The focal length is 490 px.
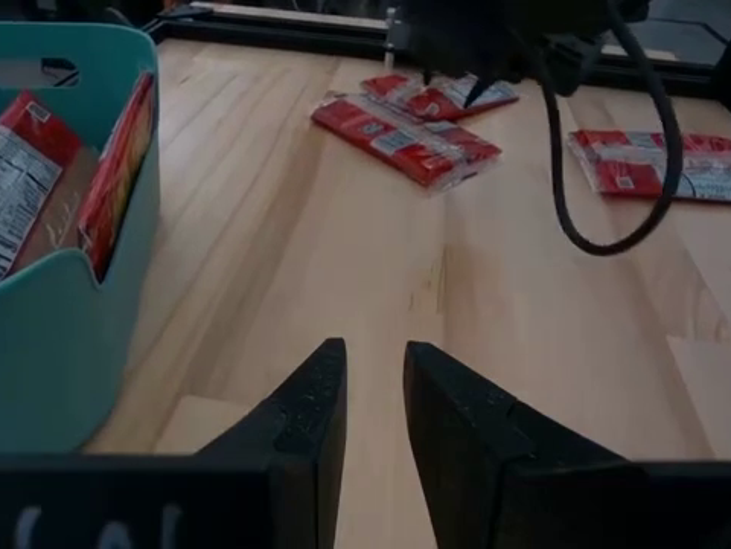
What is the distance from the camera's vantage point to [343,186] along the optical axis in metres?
0.418

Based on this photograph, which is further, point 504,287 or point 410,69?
point 410,69

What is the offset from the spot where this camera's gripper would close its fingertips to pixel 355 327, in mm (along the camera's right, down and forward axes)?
(-10, 12, 190)

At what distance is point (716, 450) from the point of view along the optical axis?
0.260 meters

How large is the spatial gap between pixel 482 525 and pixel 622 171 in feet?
1.538

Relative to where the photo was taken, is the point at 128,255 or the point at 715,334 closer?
the point at 128,255

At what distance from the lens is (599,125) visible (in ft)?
1.820

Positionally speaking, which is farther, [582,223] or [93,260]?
[582,223]

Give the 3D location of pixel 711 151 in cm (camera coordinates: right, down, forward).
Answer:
(33.3, -11.8, 49.1)

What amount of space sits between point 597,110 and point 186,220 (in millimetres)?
484

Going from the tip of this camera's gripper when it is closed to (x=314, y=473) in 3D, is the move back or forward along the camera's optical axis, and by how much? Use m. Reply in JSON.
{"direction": "back", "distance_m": 0.055}

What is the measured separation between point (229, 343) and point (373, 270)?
0.369ft

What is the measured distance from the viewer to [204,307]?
0.299m

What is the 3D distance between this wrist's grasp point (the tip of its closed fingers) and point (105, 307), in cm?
15.1

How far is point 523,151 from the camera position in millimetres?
492

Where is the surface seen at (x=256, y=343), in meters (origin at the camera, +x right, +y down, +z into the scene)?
(-0.063, 0.040, 0.280)

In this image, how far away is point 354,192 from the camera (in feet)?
1.349

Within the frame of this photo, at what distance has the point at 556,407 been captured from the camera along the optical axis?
27.0cm

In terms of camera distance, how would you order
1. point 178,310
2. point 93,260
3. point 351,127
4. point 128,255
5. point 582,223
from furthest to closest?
point 351,127 > point 582,223 > point 178,310 > point 128,255 > point 93,260

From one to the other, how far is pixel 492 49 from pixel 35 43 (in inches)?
11.88

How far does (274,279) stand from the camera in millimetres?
323

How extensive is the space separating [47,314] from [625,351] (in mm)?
304

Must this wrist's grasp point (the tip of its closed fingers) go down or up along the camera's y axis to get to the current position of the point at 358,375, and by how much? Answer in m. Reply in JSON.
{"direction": "down", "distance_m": 0.036}

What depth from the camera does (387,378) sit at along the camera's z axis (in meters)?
0.273

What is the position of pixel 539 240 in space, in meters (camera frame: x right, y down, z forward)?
(0.132, -0.026, 0.384)

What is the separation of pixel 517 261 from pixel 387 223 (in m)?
0.099

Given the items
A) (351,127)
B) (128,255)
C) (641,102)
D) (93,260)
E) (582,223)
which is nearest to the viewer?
(93,260)
